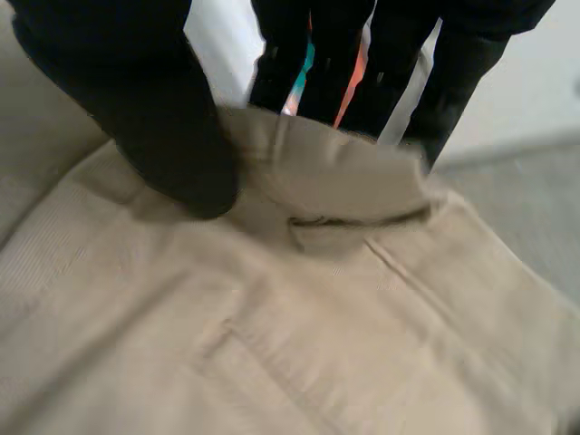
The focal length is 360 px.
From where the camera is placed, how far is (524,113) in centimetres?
78.2

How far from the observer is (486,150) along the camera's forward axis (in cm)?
83.9

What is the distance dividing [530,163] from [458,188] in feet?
0.503

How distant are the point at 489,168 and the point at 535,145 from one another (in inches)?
4.17

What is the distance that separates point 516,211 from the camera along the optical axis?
72.2cm

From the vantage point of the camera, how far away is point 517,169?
77.4 cm

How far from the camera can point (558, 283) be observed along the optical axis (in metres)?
0.617

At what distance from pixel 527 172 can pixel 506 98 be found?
17.0cm

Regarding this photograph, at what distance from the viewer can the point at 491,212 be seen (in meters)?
0.743

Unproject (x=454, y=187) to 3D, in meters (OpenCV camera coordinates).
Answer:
(0.386, -0.063, 0.818)

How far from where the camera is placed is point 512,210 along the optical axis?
0.726 meters

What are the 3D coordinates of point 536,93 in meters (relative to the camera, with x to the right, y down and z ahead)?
(0.532, -0.258, 0.755)

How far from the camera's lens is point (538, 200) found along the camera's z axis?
71.5 centimetres

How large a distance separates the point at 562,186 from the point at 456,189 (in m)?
0.195

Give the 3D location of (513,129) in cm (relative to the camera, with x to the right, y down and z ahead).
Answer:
(51.5, -19.4, 80.4)

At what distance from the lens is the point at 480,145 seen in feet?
2.763
